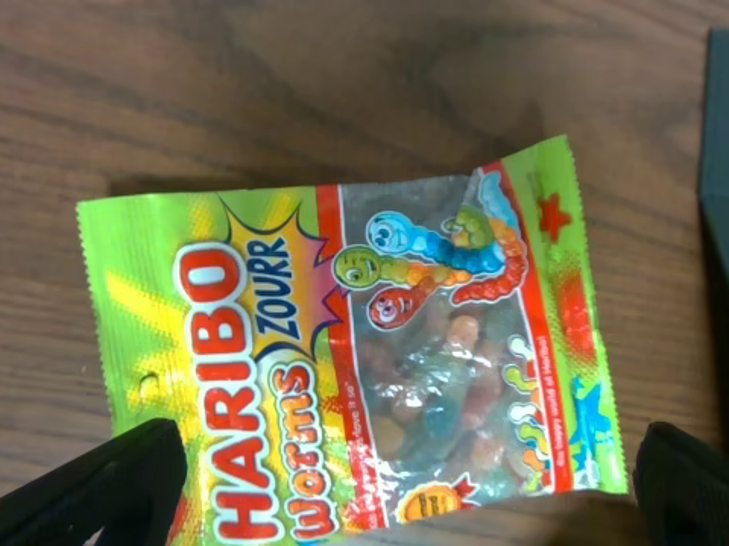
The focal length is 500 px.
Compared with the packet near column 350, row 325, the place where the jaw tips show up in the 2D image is lower.
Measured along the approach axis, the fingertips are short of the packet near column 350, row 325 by 83 millimeters.
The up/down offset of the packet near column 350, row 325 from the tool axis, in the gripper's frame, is 24 millimeters down.
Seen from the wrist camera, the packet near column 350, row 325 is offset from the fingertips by 20 millimeters to the left.
